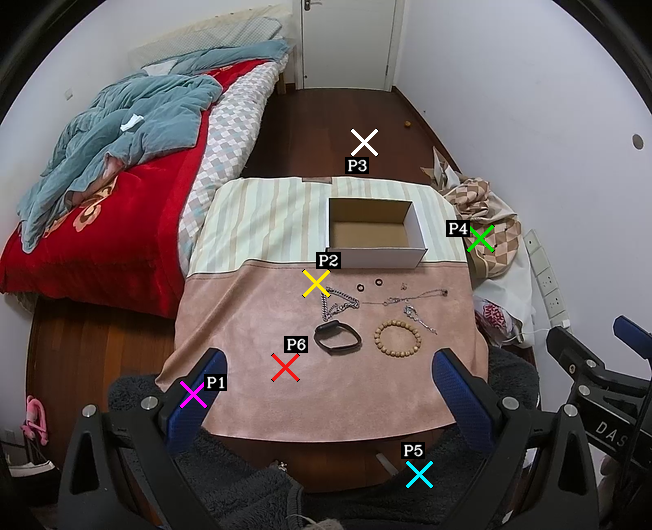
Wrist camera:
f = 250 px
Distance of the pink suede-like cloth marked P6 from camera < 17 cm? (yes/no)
No.
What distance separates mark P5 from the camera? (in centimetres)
27.8 cm.
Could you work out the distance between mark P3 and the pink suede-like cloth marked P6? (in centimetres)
149.3 cm.
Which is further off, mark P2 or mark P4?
Mark P4.
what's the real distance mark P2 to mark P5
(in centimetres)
38.3 cm.
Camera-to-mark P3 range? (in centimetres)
143.9 cm.
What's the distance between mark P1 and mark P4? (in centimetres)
102.2 cm.
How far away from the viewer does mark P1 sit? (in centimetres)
7.7 cm.
